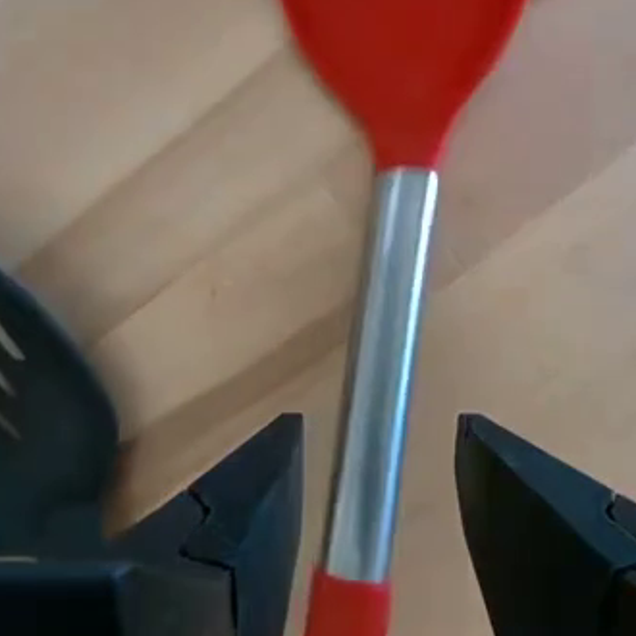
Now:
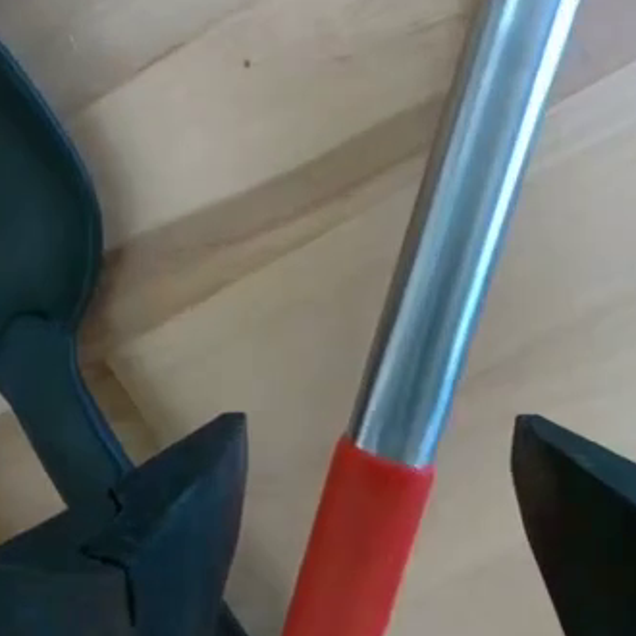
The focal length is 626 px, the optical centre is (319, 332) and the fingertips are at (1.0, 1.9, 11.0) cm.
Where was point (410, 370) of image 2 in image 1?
[361, 495]
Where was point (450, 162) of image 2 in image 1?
[364, 338]
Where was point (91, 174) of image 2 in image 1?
[107, 385]
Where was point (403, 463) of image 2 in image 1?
[365, 580]
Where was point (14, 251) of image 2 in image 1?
[52, 450]
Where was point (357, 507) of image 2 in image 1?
[334, 626]
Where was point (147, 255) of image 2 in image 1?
[154, 440]
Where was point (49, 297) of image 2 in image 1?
[79, 482]
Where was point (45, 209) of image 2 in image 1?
[74, 415]
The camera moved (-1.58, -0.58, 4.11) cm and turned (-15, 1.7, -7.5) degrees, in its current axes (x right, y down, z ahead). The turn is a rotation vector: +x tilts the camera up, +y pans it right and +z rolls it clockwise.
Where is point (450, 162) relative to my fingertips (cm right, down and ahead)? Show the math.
Same point in image 1: (364, 338)
Lens distortion: small
Corrected for the turn = (364, 338) rotated by (15, -1.7, 7.5) degrees = (356, 176)
Parallax in x = 356 - 450 = -94 px
Pixels from centre = 356 - 319 = 37 px
Depth = (focal length * move right - pixels from centre * move ahead) / parallax = (626 * (-1.58) - 37 * 4.11) / (-94) = (-989.08 - 152.07) / (-94) = -1141.15 / (-94) = 12.1 cm
Right of the camera = (x - centre x) * depth / focal length = (450 - 319) * 12.1 / 626 = 2.5 cm
Down from the camera = (y - centre y) * depth / focal length = (162 - 332) * 12.1 / 626 = -3.3 cm
From the fingertips = (right, down, depth) - fingertips = (2.5, -3.3, 12.1) - (1.0, 1.9, 11.0) = (1.5, -5.2, 1.1) cm
Is that point where the fingertips would close? no
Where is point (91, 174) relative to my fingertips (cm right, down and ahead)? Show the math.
Same point in image 1: (107, 385)
Lens distortion: small, but the shift is too small to rely on once the turn is undone
Estimated depth ≈ 13.3 cm
Right of the camera = (x - centre x) * depth / focal length = (91 - 319) * 13.3 / 626 = -4.8 cm
Down from the camera = (y - centre y) * depth / focal length = (174 - 332) * 13.3 / 626 = -3.4 cm
From the fingertips = (right, down, depth) - fingertips = (-4.8, -3.4, 13.3) - (1.0, 1.9, 11.0) = (-5.8, -5.3, 2.3) cm
Is that point where the fingertips would close? no
